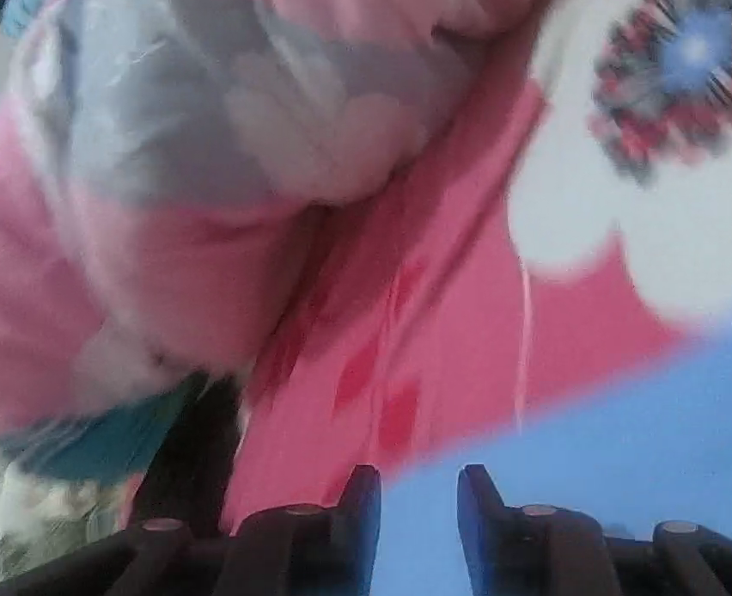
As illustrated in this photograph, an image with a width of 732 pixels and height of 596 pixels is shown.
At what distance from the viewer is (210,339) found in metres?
0.490

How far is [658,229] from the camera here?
21.0cm

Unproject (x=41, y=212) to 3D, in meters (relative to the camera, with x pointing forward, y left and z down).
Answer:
(0.394, 0.219, -0.059)

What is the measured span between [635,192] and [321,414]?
0.800 ft

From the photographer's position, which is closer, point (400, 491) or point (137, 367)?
point (400, 491)

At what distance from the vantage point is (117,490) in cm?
89.9

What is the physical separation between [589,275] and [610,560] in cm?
17.2

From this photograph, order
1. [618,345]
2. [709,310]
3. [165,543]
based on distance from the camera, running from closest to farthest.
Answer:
[165,543] < [709,310] < [618,345]

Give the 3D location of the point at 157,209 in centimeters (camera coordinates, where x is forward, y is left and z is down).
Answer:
(35.2, 11.9, -5.1)

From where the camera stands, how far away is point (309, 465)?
15.21 inches

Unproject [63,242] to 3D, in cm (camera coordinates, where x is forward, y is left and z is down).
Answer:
(39.3, 20.1, -3.9)

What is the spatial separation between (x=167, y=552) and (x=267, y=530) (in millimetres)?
16

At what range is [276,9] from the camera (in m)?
0.290

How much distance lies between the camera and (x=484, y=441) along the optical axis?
0.249m

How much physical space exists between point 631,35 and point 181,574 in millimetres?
278

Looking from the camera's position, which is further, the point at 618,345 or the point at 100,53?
the point at 100,53

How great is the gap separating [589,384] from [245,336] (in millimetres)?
349

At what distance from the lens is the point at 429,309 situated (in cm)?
33.2

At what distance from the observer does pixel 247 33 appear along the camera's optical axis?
298 millimetres

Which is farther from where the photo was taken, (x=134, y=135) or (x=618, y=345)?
(x=134, y=135)

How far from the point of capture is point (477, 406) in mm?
265

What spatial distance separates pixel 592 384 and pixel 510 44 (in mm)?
213

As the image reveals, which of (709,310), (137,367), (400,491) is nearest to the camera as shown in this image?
(709,310)
